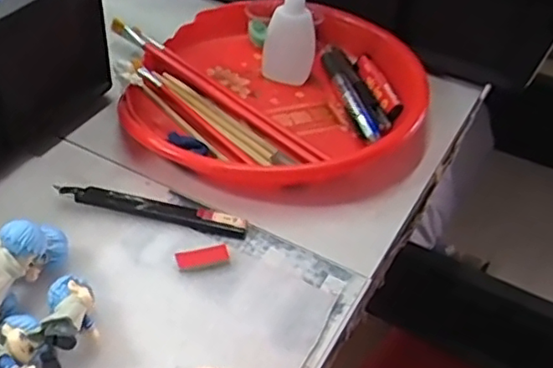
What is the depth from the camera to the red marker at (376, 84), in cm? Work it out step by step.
Edges: (359, 56), (398, 115)
Actual size across the line of sight ≈ 6.1 cm
Size in pixels = √((398 - 359)² + (115 - 56)²) = 71 px
Focal length ≈ 630 px
Depth = focal length · actual size / size in pixels = 630 · 6.1 / 71 = 54.1 cm
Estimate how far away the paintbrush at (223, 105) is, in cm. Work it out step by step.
Edges: (112, 21), (321, 161)
Actual size across the line of sight ≈ 21.9 cm
Size in pixels = √((321 - 112)² + (161 - 21)²) = 252 px
Depth = focal length · actual size / size in pixels = 630 · 21.9 / 252 = 54.8 cm
